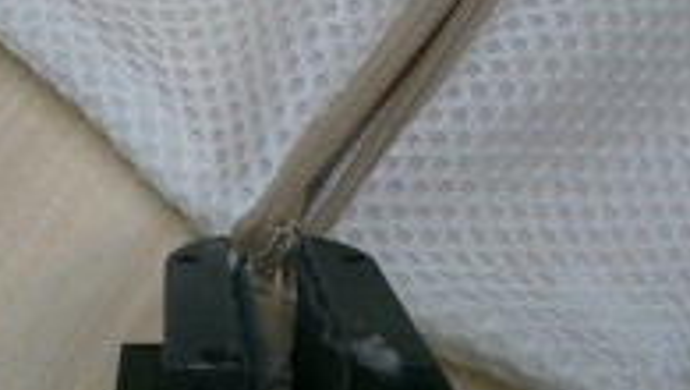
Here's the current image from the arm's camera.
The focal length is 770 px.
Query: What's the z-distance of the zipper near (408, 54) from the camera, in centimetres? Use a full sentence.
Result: The depth of the zipper near (408, 54) is 13.1 cm.
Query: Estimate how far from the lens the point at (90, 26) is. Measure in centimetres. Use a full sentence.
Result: The range from the camera to the point at (90, 26) is 13.8 cm.
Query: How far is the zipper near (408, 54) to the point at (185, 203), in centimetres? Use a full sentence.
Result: In the real scene, the zipper near (408, 54) and the point at (185, 203) are separated by 4.4 cm, point to point.
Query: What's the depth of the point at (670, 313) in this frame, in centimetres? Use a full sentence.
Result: The point at (670, 313) sits 13.5 cm from the camera.
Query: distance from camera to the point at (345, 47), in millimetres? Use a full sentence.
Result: The range from the camera to the point at (345, 47) is 126 mm.
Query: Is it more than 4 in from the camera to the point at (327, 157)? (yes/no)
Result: yes
